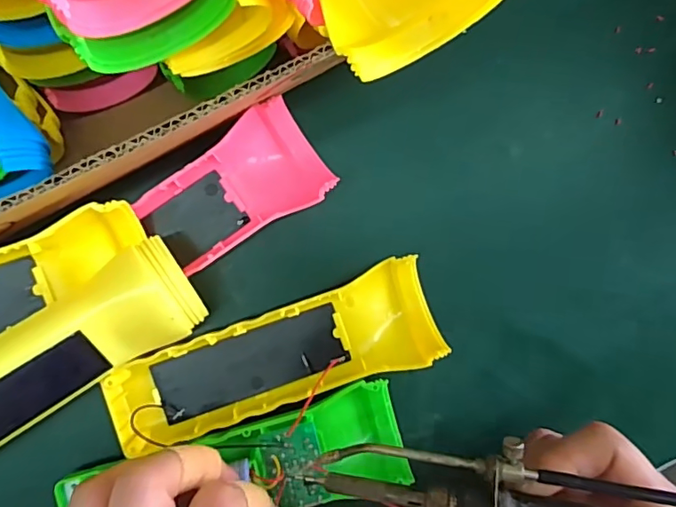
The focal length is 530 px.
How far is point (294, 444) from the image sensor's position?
0.244 m

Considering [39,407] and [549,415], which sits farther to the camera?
[549,415]

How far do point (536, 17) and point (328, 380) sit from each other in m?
0.220

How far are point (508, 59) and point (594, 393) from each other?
18.5cm

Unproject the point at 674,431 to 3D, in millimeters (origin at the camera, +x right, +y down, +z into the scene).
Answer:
(180, 95, 289)

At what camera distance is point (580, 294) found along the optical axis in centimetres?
28.9

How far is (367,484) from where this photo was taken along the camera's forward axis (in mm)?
229

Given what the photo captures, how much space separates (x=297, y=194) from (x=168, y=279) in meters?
0.077

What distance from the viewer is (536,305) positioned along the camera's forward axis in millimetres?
290

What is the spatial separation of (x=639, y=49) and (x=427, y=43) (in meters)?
0.190

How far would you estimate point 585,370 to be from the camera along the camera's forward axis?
288 millimetres

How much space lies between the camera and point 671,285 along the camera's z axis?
0.290m

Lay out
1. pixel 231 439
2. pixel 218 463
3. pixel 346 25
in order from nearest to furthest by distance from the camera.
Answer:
pixel 346 25
pixel 218 463
pixel 231 439

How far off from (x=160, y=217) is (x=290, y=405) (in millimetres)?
110

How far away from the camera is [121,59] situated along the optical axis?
161mm

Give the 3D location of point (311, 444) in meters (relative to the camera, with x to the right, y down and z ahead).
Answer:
(-0.012, 0.086, 0.244)

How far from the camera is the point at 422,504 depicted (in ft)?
0.732

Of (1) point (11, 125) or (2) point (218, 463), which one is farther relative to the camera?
(2) point (218, 463)

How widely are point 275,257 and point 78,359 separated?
0.101 meters

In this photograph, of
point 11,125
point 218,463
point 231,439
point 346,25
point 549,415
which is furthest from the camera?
point 549,415

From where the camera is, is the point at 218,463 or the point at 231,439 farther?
the point at 231,439

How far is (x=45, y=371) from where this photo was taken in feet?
0.727

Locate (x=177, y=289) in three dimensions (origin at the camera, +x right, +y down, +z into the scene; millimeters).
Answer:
(-68, 15, 225)
